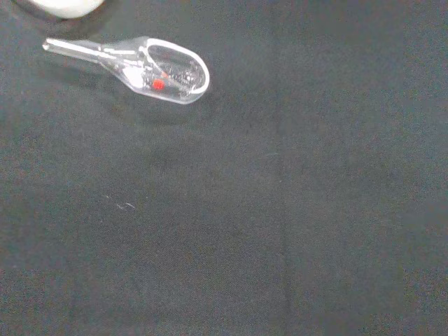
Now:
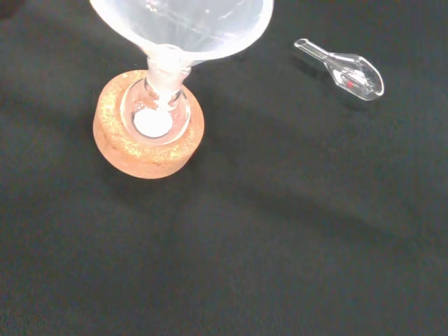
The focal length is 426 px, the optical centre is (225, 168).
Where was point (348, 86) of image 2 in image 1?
[155, 88]
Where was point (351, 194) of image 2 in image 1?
[158, 271]
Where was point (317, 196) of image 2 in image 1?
[87, 297]
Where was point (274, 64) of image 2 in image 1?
[13, 84]
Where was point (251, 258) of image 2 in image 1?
out of view
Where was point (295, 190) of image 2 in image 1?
[40, 301]
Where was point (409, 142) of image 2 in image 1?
[267, 149]
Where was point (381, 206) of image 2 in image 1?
[217, 274]
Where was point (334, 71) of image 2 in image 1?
[126, 70]
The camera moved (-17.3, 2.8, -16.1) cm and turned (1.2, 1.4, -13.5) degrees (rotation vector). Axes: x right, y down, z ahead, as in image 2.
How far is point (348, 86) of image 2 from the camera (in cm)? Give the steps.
In image 1: (155, 88)
Lens distortion: small
Corrected for the turn = (155, 88) rotated by (-1.2, -1.4, 13.5) degrees = (164, 82)
Parallax in x = 164 - 348 = -184 px
Pixels from centre = 164 - 225 = -61 px
Depth = (focal length × move right - pixels from centre × move ahead) / parallax = (426 × (-17.3) - (-61) × (-16.1)) / (-184) = (-7369.8 - 982.1) / (-184) = -8351.9 / (-184) = 45.4 cm
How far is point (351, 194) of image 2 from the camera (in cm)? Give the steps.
In image 1: (158, 271)
Lens distortion: small
Corrected for the turn = (158, 271) rotated by (-1.2, -1.4, 13.5) degrees = (124, 261)
Parallax in x = 124 - 351 = -227 px
Pixels from centre = 124 - 225 = -101 px
Depth = (focal length × move right - pixels from centre × move ahead) / parallax = (426 × (-17.3) - (-101) × (-16.1)) / (-227) = (-7369.8 - 1626.1) / (-227) = -8995.9 / (-227) = 39.6 cm
